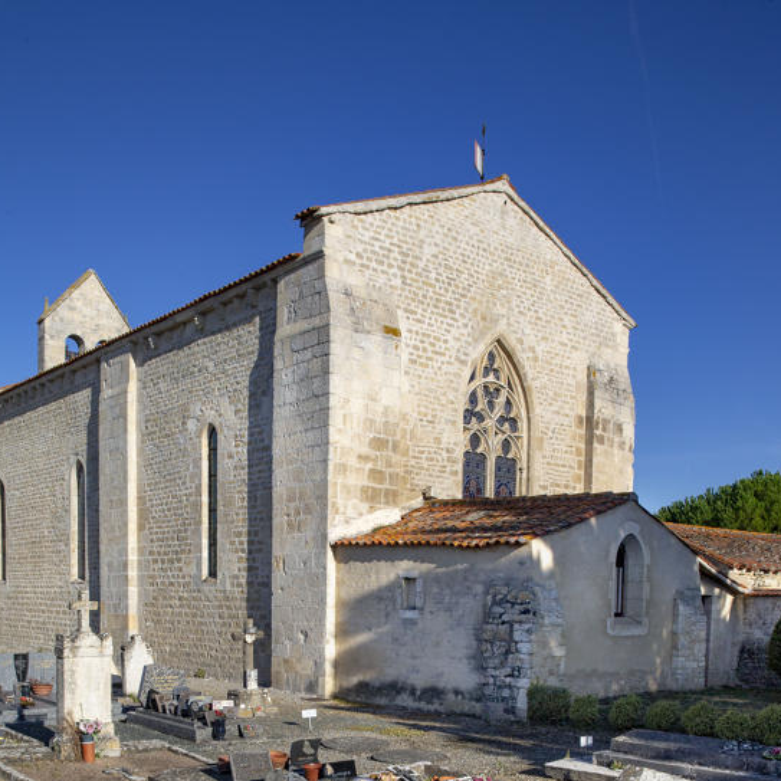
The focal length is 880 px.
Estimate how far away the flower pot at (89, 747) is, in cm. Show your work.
Edge pixels: (87, 734), (88, 763)
True size ≈ 35.5 cm
Size in the image = sqrt((88 - 87)^2 + (763 - 734)^2) = 29 px
Distance = focal length * true size / size in the image = 880 * 35.5 / 29 = 1077.2 cm
